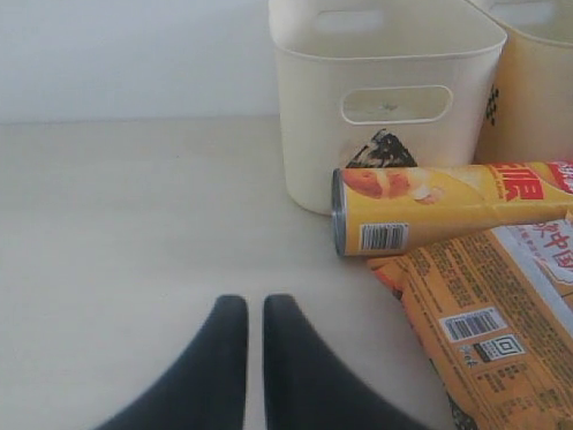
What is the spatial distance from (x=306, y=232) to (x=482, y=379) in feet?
0.675

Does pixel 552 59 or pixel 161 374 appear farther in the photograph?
pixel 552 59

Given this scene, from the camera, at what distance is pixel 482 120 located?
0.474 metres

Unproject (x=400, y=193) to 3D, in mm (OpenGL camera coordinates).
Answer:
(80, 15, -403)

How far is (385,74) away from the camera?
15.41 inches

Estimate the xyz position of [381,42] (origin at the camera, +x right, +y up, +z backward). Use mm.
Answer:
(103, 190, -628)

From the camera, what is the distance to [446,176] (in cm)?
41.2

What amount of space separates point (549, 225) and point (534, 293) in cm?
5.7

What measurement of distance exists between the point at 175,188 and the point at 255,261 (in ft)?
0.446

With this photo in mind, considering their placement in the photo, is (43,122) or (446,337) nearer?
(446,337)

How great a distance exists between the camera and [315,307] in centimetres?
39.5

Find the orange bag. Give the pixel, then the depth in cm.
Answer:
(521,338), 31.1 cm

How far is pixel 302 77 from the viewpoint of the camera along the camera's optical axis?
0.404 metres

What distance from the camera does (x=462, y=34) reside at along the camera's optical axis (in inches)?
20.15

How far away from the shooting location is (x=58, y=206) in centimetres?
50.3

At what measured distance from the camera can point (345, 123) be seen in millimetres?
422

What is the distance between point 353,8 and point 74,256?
382 millimetres

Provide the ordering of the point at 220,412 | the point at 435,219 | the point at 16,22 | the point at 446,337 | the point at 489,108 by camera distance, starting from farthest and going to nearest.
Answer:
the point at 16,22 > the point at 489,108 > the point at 435,219 > the point at 446,337 > the point at 220,412
